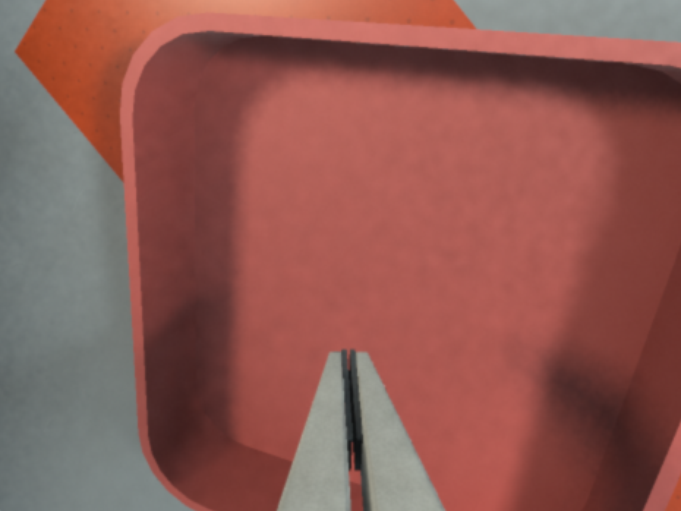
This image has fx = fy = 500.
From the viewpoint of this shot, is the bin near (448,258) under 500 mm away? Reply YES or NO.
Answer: YES
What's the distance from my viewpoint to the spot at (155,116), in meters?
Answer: 0.241 m
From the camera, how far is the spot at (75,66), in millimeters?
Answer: 288 mm
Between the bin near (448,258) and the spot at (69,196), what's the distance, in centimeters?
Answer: 25.1 cm
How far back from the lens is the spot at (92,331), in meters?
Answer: 0.363 m
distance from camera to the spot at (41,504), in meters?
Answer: 0.463 m
